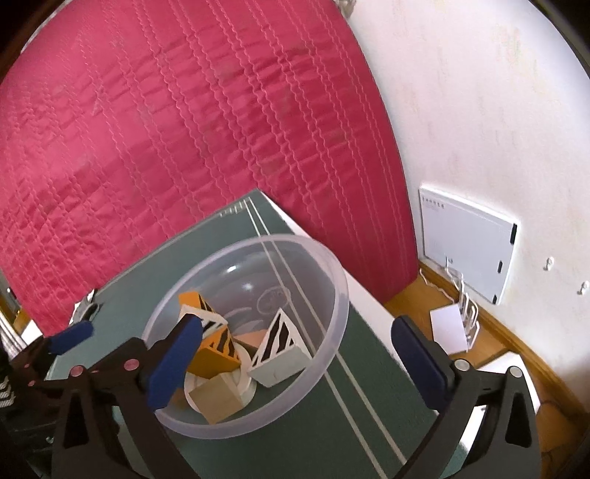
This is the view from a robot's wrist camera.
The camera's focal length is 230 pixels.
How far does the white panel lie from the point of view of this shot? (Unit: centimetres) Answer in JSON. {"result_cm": 60.0}
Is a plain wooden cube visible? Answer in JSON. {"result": true}
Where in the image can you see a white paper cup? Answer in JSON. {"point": null}
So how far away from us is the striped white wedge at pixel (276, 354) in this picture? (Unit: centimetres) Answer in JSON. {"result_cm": 13.9}
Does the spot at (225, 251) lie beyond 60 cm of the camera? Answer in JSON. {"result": false}
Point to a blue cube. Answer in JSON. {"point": null}
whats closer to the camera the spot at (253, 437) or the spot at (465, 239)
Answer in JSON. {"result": "spot at (253, 437)"}
